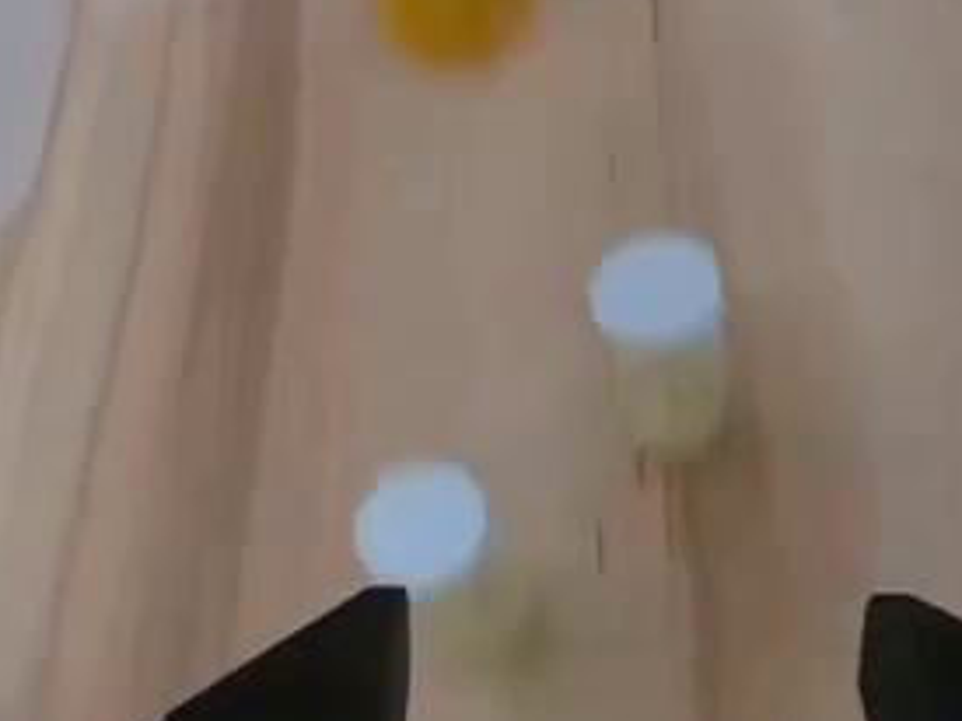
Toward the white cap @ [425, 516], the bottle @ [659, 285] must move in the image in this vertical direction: down.
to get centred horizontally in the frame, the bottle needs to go left.
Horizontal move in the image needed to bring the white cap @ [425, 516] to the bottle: right.
